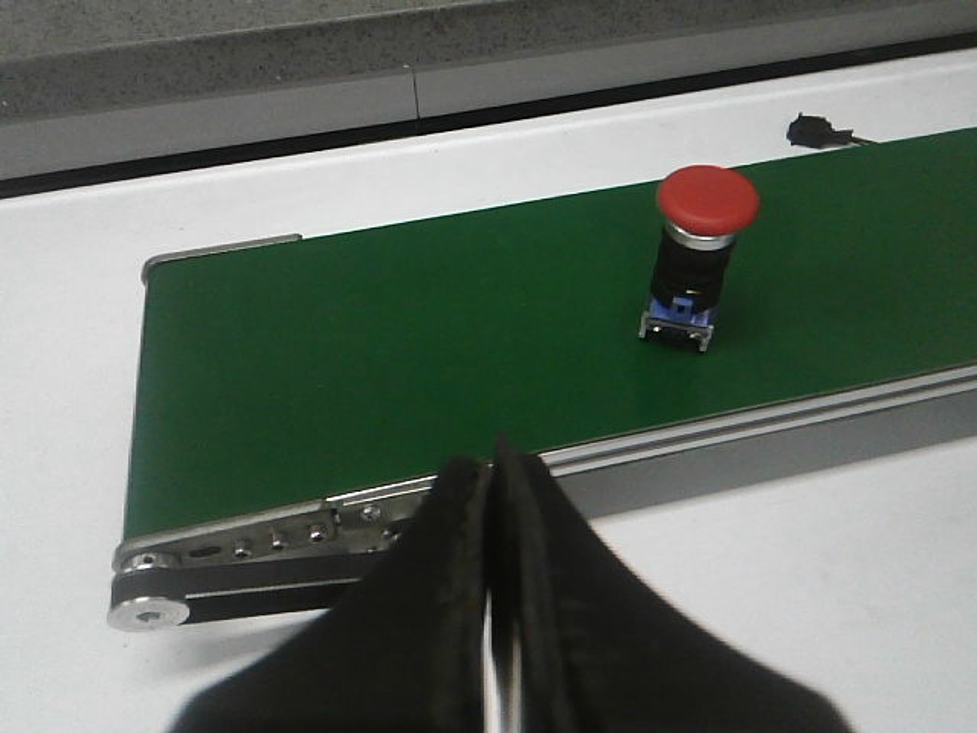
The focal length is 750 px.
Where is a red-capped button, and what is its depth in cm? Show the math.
Pixel: (707, 199)
Edge pixels: (658, 200), (759, 200)
Size in the image = 759 - 658 = 101 px
Actual size: about 3.5 cm
Distance from the camera = focal length * actual size / size in the image = 750 * 3.5 / 101 = 26.0 cm
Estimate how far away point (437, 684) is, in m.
0.061
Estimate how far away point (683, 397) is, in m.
0.318
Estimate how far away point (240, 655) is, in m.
0.321
